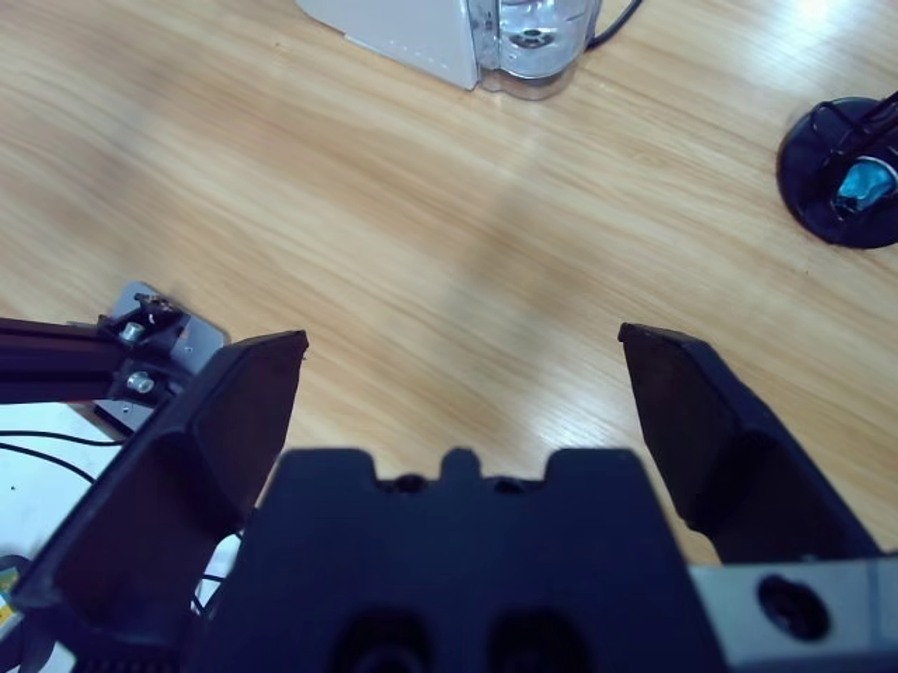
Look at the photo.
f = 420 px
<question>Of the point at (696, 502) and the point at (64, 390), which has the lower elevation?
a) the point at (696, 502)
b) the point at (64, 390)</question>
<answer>b</answer>
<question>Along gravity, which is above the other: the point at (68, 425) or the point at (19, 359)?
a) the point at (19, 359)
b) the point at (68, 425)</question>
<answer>a</answer>
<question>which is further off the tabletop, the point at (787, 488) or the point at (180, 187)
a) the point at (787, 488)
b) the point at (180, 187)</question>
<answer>a</answer>
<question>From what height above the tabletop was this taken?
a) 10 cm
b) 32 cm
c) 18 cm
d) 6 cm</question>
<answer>b</answer>
